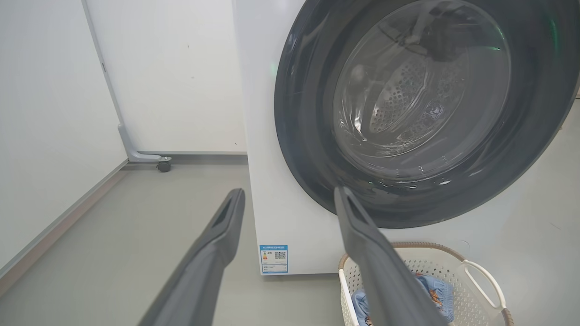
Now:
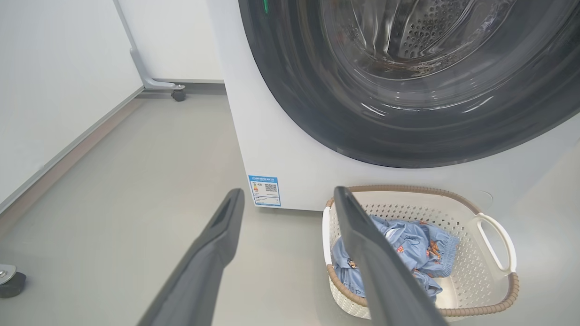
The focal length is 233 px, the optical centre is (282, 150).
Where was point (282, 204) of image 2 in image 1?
[290, 270]
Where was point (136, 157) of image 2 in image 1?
[124, 235]
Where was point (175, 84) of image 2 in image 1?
[161, 156]
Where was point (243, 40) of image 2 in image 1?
[271, 136]
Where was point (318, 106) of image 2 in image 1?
[331, 184]
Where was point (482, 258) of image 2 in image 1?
[474, 299]
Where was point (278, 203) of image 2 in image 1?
[286, 270]
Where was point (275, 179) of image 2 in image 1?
[285, 246]
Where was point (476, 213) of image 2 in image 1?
[462, 260]
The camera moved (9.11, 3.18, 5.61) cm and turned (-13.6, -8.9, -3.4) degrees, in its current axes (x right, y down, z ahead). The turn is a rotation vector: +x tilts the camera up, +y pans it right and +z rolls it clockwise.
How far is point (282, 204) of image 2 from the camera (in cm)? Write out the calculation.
In image 1: (290, 270)
Lens distortion: small
With the camera's turn undone = (290, 270) rotated by (13.6, 8.9, 3.4) degrees = (319, 209)
Shift in x = 319 - 282 = 37 px
Pixels from centre = 319 - 282 = 37 px
Depth = (focal length * move right - pixels from centre * move ahead) / shift = (233 * 9.11 - 37 * 5.61) / 37 = (2122.63 - 207.57) / 37 = 1915.06 / 37 = 51.8 cm
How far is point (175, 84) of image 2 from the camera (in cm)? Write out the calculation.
In image 1: (161, 156)
Lens distortion: small
With the camera's turn undone = (161, 156) rotated by (13.6, 8.9, 3.4) degrees = (203, 95)
Shift in x = 203 - 175 = 28 px
Pixels from centre = 203 - 282 = -79 px
Depth = (focal length * move right - pixels from centre * move ahead) / shift = (233 * 9.11 - (-79) * 5.61) / 28 = (2122.63 - (-443.19)) / 28 = 2565.82 / 28 = 91.6 cm
